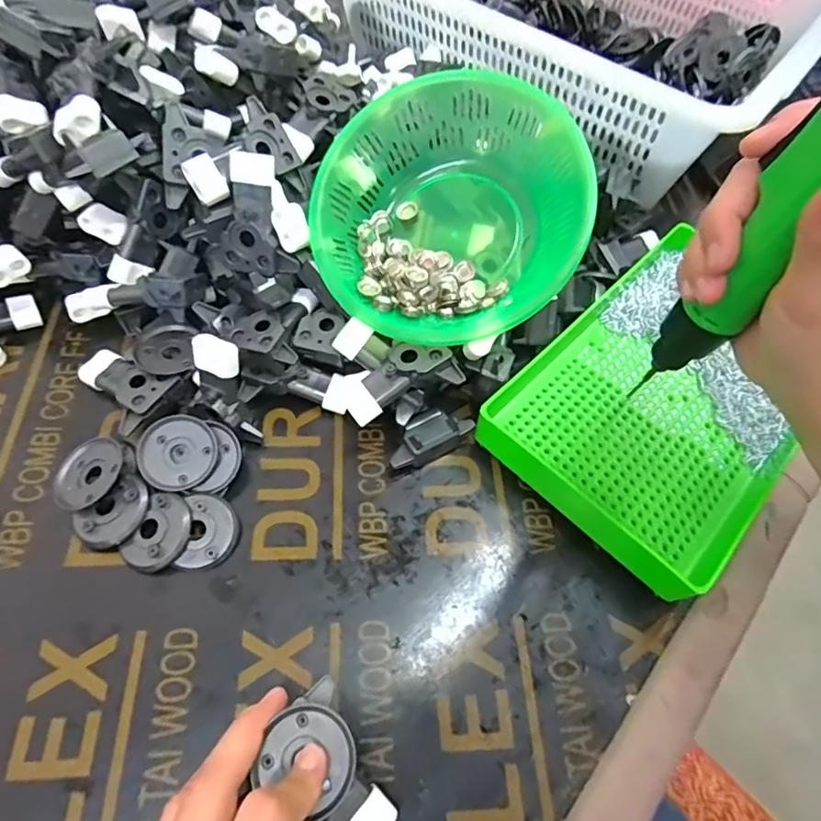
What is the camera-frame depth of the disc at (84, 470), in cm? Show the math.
Opposite edges: (117, 440), (61, 507)
Real span across the line of sight ≈ 4.9 cm
Span in pixels = √((117 - 61)² + (507 - 440)²) = 87 px
Focal length ≈ 530 px
Distance from the camera = focal length × real span / span in pixels = 530 × 4.9 / 87 = 29.9 cm
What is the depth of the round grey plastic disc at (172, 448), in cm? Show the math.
Opposite edges: (136, 453), (219, 453)
Real span across the line of sight ≈ 4.7 cm
Span in pixels = 219 - 136 = 83 px
Distance from the camera = focal length × real span / span in pixels = 530 × 4.7 / 83 = 30.0 cm
